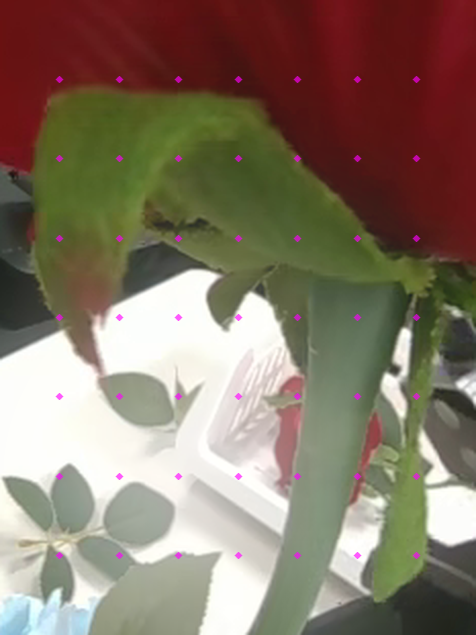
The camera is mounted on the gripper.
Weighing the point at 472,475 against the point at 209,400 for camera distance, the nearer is the point at 472,475.
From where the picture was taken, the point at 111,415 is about 67.9 cm away.
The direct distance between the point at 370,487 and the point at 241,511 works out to 11.9 cm.
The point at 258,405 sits 72.9 cm from the camera.
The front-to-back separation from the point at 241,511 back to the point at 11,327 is 148.7 cm.
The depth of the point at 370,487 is 69.5 cm.
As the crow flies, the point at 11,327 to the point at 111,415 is 153.9 cm.
